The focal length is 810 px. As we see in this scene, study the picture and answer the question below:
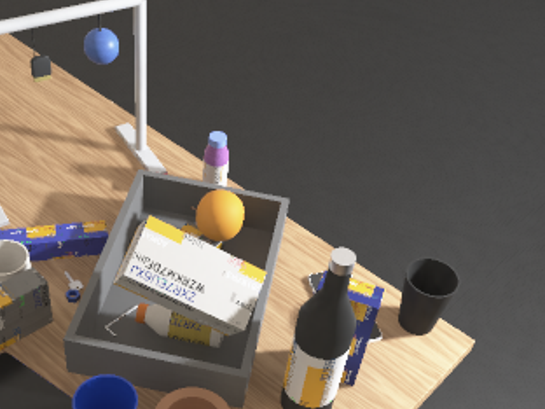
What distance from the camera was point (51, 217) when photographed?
1.376m

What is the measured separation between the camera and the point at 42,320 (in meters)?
1.190

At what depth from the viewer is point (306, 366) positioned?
3.429ft

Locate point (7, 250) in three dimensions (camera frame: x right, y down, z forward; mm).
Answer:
(-406, 71, 1228)

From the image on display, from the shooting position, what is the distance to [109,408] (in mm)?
1075

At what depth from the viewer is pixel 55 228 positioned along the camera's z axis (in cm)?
130.1

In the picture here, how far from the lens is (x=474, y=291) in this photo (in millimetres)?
2409

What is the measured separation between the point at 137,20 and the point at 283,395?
64.8cm

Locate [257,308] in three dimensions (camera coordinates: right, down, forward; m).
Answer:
(-0.022, 0.153, 1.178)

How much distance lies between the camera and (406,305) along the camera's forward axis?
48.96 inches

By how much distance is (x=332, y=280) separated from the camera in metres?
0.966

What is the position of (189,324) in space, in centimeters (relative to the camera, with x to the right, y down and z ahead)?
(-12.2, 17.5, 117.2)

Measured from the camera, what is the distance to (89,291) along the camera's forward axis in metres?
1.166
